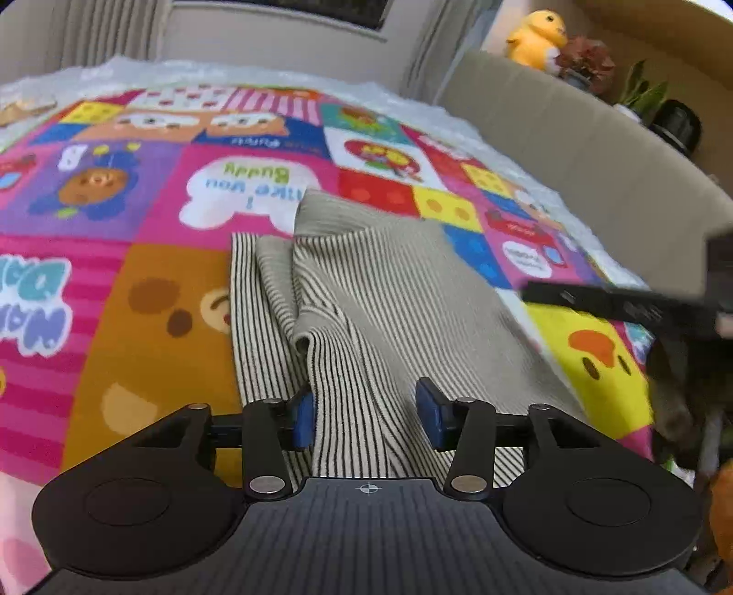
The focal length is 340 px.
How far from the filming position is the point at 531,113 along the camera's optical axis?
849 mm

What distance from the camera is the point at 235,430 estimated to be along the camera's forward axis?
3.42 inches

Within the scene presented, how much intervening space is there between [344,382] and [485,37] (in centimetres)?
155.2

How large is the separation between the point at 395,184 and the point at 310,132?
18.5 cm

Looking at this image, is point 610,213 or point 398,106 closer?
point 610,213

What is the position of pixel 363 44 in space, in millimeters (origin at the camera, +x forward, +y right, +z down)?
(1582, -21, -1514)

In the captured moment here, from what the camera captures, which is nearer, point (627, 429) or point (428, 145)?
point (627, 429)

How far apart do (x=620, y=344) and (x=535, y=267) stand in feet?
0.528

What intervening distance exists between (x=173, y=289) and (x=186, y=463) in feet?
0.579

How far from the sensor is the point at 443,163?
59.0cm

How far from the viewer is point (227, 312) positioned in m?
0.208

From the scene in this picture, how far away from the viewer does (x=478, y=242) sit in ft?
1.286

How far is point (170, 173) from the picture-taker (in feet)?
0.978

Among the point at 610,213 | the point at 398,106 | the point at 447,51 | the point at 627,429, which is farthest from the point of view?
the point at 447,51

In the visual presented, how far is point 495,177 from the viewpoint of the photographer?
657 mm

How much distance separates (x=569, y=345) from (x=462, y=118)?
3.586 feet

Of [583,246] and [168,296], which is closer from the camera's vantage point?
[168,296]

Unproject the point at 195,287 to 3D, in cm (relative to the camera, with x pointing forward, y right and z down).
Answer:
(21.3, -11.8, -1.1)

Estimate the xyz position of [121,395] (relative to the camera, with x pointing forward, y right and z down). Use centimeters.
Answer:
(14.4, -13.2, 5.0)

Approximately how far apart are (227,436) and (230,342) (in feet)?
0.384

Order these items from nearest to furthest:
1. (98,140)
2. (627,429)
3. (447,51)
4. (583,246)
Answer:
(627,429) < (98,140) < (583,246) < (447,51)

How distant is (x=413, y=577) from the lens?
0.129 ft

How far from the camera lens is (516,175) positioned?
766 mm
